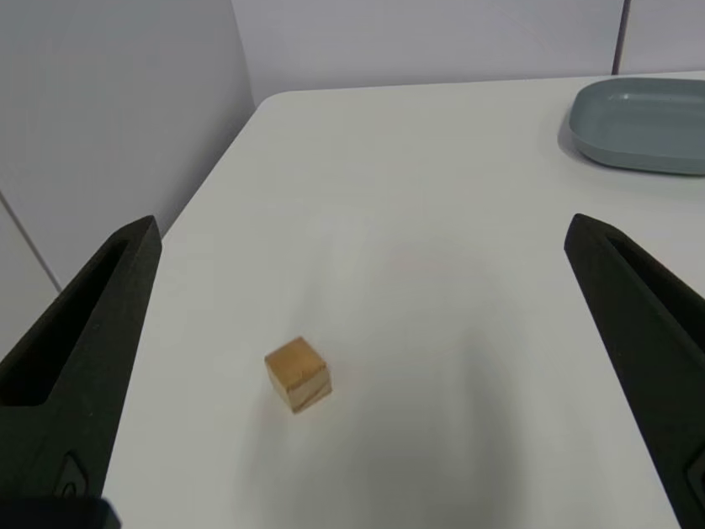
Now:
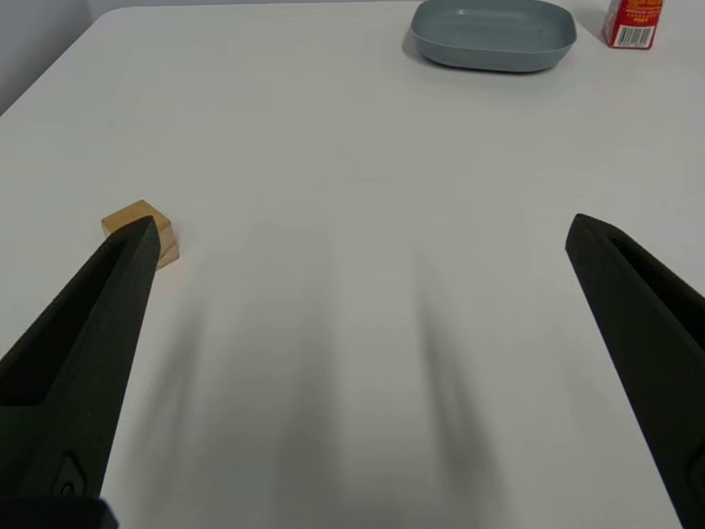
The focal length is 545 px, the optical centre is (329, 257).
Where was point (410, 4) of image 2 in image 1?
[572, 87]
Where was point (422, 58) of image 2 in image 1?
[580, 155]
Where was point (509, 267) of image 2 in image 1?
hidden
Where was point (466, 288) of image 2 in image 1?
[624, 462]
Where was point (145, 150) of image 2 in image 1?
[302, 262]
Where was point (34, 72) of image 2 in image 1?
[207, 165]
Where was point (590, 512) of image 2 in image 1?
out of view
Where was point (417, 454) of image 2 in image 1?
out of view
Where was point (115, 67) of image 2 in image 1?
[276, 162]
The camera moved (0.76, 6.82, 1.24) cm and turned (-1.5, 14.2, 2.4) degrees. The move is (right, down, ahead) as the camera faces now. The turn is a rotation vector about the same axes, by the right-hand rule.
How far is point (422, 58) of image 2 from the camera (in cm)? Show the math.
Same point in image 1: (580, 155)
Lens distortion: small
Without the rotation = (580, 155) rotated by (1.5, -14.2, -2.4) degrees = (427, 141)
Shift in y = 141 − 58 = 83 px
Pixels from centre = 141 − 257 = -116 px
Depth = (focal length × move down − pixels from centre × move ahead) ÷ shift = (545 × 6.82 − (-116) × 1.24) ÷ 83 = (3716.9 − (-143.84)) ÷ 83 = 3860.74 ÷ 83 = 46.5 cm
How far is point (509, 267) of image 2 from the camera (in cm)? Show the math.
Same point in image 1: hidden, so can't triangulate
Depth by eye ≈ 27.2 cm
